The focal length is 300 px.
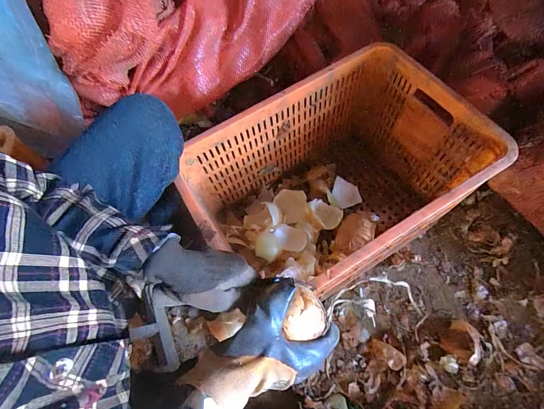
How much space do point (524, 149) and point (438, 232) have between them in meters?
0.237

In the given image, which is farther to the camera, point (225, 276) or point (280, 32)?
point (280, 32)

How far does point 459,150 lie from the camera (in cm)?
55.7

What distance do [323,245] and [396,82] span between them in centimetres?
38.4

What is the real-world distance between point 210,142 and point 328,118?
286 millimetres

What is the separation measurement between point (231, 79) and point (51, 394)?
0.621 m

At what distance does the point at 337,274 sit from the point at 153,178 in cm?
31.7

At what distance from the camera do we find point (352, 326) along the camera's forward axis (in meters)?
0.646

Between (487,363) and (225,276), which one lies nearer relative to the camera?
(225,276)

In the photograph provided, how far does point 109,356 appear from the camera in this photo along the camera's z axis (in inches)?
9.24

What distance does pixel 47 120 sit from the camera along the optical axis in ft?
1.884

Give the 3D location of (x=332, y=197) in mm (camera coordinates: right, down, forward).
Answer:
(142, -17, 690)

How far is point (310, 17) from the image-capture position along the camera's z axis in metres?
0.646

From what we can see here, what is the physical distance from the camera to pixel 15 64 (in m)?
0.512

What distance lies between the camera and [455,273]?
0.669 meters

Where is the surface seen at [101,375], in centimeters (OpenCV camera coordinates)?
(-13.0, 13.0, 22.5)

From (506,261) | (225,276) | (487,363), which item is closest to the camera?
(225,276)

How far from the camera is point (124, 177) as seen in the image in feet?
1.408

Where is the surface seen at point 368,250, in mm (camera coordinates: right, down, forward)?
(142, 67, 431)

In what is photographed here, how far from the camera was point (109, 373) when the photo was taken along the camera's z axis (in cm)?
23.1

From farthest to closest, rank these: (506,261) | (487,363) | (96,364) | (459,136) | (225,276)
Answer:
(506,261) > (487,363) > (459,136) > (225,276) > (96,364)

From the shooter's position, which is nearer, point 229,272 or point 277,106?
point 229,272

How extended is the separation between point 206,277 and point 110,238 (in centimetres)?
10.8
